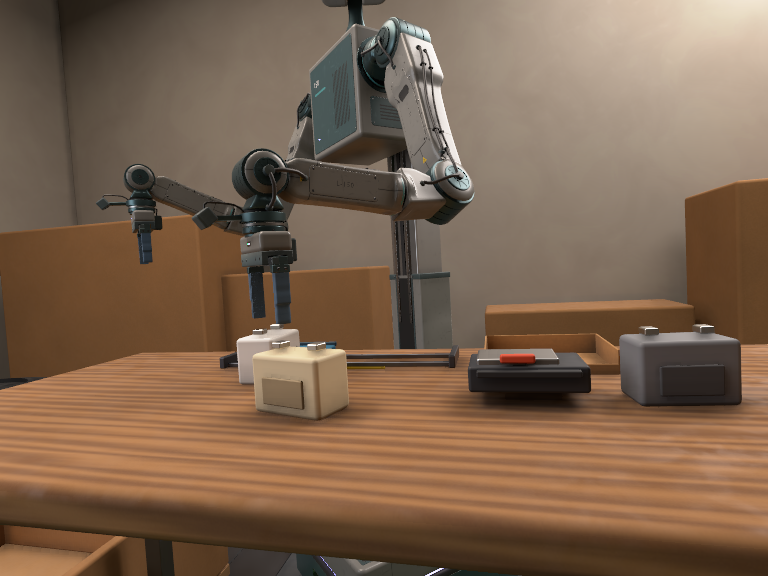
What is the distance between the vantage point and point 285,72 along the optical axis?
9.190 feet

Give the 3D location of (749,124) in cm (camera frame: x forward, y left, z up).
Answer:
(225.9, -180.8, 80.9)

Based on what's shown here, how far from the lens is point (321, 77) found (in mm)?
1264

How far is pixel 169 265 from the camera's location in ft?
7.363

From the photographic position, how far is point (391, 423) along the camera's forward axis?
1.572ft

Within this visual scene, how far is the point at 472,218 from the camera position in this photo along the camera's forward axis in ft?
8.510

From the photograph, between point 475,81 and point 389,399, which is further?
point 475,81

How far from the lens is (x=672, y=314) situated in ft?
6.594

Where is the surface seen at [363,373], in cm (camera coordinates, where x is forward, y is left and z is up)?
(71.3, 3.2, -13.4)

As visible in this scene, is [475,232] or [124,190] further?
[124,190]

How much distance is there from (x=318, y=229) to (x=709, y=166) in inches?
83.65

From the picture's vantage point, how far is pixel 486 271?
102.09 inches

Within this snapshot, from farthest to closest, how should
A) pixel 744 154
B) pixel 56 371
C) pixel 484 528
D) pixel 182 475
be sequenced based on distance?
pixel 56 371 → pixel 744 154 → pixel 182 475 → pixel 484 528

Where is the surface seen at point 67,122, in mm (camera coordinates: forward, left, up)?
(3199, 2217, 1159)

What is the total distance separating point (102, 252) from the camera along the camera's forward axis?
2331 mm

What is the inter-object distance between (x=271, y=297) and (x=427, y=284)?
4.040 feet

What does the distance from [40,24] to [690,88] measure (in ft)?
13.027

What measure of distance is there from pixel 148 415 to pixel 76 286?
2255mm

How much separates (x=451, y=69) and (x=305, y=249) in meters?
1.344

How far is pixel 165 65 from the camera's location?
117.68 inches

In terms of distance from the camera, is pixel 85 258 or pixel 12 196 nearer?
pixel 85 258

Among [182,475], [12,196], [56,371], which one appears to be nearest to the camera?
[182,475]

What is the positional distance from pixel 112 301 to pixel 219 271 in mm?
560
